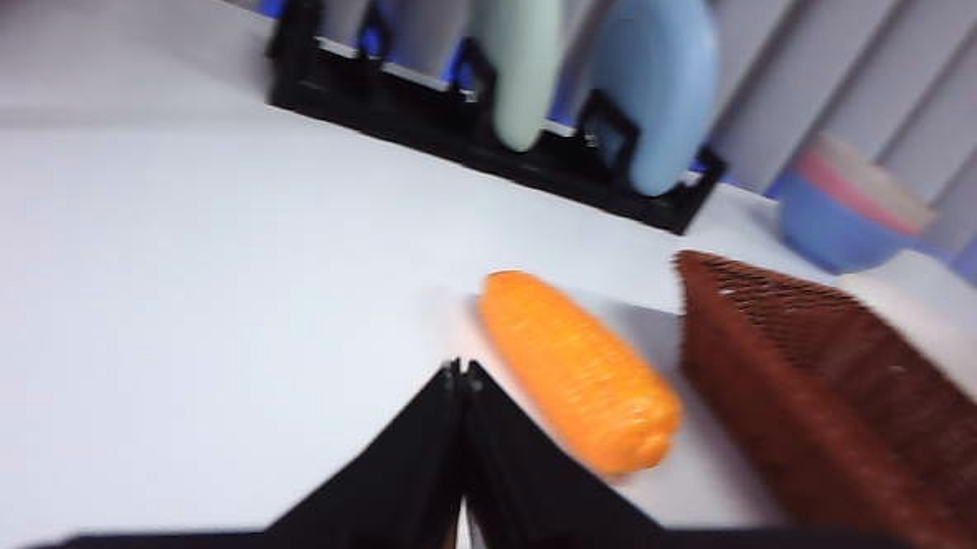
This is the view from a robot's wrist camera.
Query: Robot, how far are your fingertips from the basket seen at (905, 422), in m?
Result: Approximately 0.419 meters.
